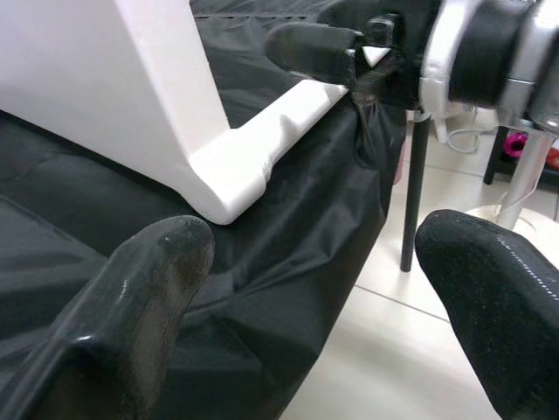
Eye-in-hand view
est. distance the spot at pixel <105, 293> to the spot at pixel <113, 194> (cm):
25.5
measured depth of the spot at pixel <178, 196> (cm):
28.4
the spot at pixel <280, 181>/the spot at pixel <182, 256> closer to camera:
spot at pixel <182, 256>
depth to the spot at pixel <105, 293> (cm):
6.1
